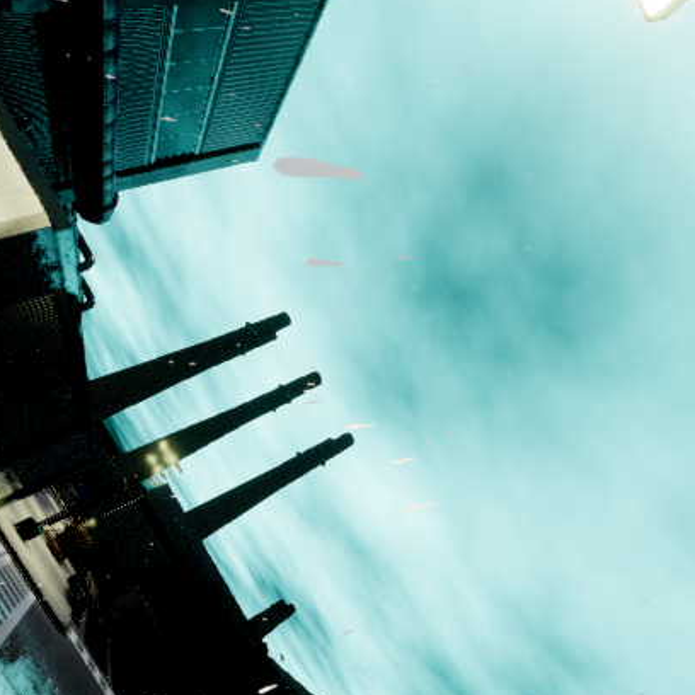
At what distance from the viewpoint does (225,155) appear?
21761 mm

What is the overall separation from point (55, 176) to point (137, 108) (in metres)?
3.57

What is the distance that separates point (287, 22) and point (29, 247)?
626 inches

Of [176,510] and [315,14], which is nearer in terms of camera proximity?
[315,14]

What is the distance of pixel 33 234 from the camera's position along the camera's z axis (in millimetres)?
3039

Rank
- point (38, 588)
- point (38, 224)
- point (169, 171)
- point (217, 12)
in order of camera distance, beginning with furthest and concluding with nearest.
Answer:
point (38, 588)
point (169, 171)
point (217, 12)
point (38, 224)

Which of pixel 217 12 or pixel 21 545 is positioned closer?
pixel 217 12

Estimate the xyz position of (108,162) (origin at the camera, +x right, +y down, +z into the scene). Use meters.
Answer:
(-6.31, -4.85, 16.98)

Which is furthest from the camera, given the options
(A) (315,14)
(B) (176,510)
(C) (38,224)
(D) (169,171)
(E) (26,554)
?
(B) (176,510)

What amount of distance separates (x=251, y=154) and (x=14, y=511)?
3219 centimetres

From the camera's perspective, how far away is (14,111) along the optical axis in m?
15.5

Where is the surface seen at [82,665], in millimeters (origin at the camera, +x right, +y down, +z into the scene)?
(-14838, 18432, 31615)

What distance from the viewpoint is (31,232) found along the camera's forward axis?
3.02 metres

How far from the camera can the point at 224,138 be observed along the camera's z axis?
21.1m

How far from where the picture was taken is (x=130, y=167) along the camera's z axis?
20174 millimetres

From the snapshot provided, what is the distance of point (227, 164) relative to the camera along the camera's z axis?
73.6 ft

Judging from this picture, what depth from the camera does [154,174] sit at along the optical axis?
819 inches

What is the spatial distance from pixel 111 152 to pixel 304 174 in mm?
17541

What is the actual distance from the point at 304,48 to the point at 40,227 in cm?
1681

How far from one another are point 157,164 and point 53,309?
1724 centimetres

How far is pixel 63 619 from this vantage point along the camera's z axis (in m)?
33.0

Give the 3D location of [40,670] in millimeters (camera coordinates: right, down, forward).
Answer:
(-12254, 13318, 22694)

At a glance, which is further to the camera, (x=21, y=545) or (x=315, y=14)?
(x=21, y=545)
